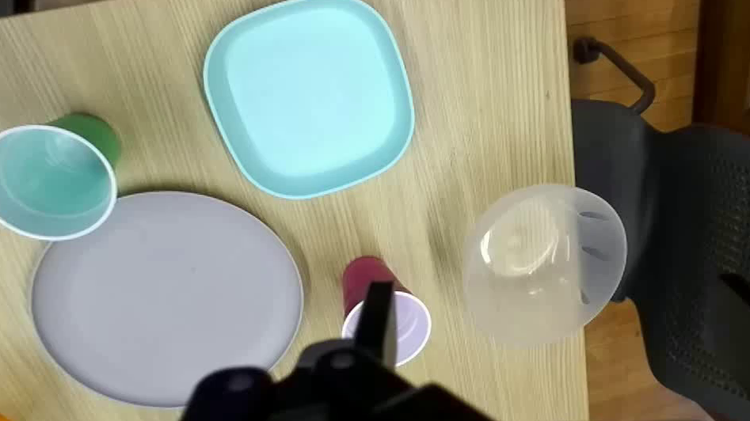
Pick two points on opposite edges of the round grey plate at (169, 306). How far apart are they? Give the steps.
Actual size ≈ 27.0 cm
Edges: (46, 349), (284, 244)
Size in pixels = √((284 - 46)² + (349 - 244)²) = 260 px
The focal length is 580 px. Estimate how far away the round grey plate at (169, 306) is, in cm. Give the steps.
Distance from the camera = focal length · actual size / size in pixels = 580 · 27.0 / 260 = 60.2 cm
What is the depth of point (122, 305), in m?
0.62
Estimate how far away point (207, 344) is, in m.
0.67
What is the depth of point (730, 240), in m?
0.87
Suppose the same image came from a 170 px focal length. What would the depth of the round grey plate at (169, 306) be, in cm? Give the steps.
Distance from the camera = focal length · actual size / size in pixels = 170 · 27.0 / 260 = 17.7 cm
